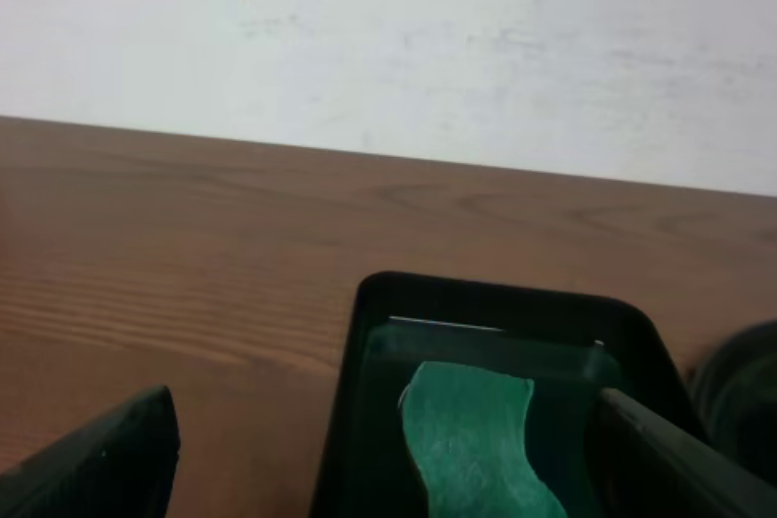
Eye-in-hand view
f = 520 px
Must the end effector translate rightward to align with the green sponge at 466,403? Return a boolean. True
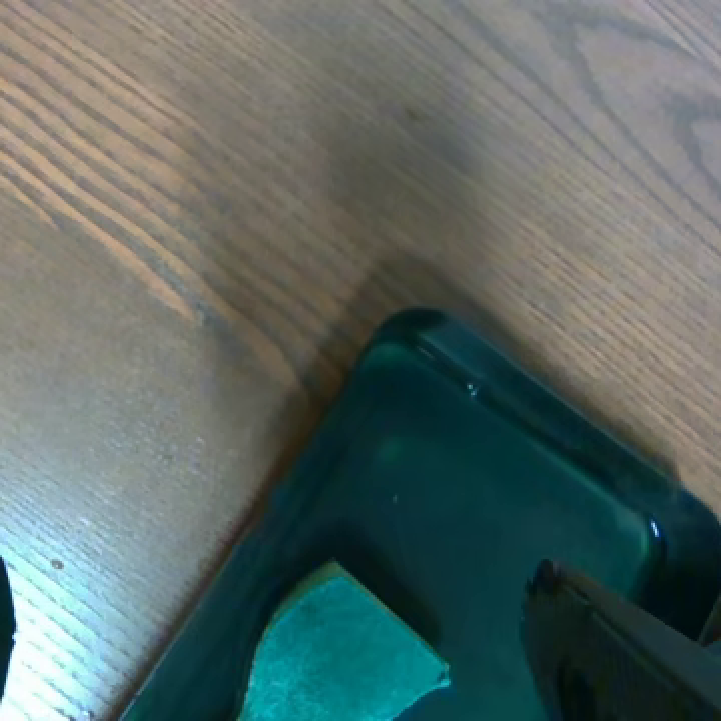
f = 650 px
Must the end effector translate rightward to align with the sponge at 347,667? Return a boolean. True
